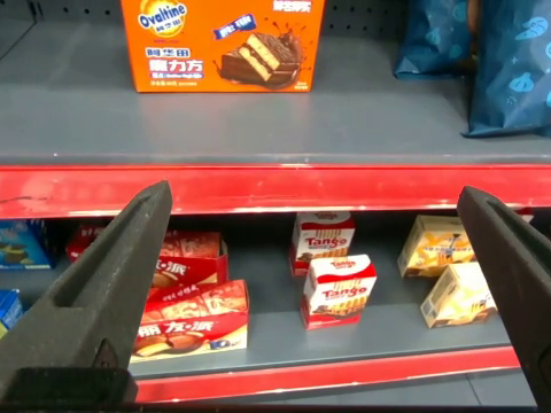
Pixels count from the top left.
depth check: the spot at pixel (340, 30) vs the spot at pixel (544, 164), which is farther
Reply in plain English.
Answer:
The spot at pixel (340, 30) is further away.
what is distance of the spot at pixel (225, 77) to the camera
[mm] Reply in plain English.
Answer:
It's 344 millimeters away.
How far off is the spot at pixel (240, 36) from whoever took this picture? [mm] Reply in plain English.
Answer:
It's about 321 millimeters away.
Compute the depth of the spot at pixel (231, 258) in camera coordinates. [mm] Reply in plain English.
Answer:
Its depth is about 684 millimeters.
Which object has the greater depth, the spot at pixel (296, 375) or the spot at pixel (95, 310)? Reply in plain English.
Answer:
The spot at pixel (296, 375) is the more distant one.
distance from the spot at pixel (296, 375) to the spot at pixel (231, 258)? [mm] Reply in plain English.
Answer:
~227 millimeters
